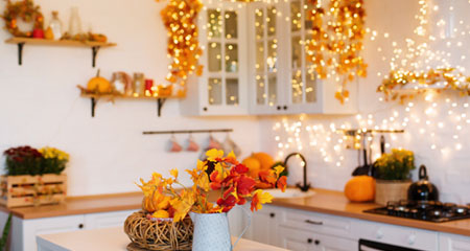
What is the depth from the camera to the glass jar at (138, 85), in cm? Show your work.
Opposite edges: (139, 72), (138, 96)
Physical size across the view ≈ 17.9 cm
Apparent size = √((139 − 138)² + (96 − 72)²) = 24 px
Focal length ≈ 640 px
Distance from the camera = focal length × physical size ÷ apparent size = 640 × 17.9 ÷ 24 = 477.3 cm
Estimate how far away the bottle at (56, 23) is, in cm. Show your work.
Opposite edges: (51, 11), (60, 39)
Physical size across the view ≈ 19.8 cm
Apparent size = √((60 − 51)² + (39 − 11)²) = 29 px
Distance from the camera = focal length × physical size ÷ apparent size = 640 × 19.8 ÷ 29 = 437.0 cm
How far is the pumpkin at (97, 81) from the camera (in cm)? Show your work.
Opposite edges: (86, 86), (111, 86)
Physical size across the view ≈ 18.4 cm
Apparent size = 111 − 86 = 25 px
Distance from the camera = focal length × physical size ÷ apparent size = 640 × 18.4 ÷ 25 = 471.0 cm
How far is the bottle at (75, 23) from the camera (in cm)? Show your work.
Opposite edges: (77, 8), (74, 36)
Physical size across the view ≈ 20.6 cm
Apparent size = √((77 − 74)² + (36 − 8)²) = 28 px
Distance from the camera = focal length × physical size ÷ apparent size = 640 × 20.6 ÷ 28 = 470.9 cm
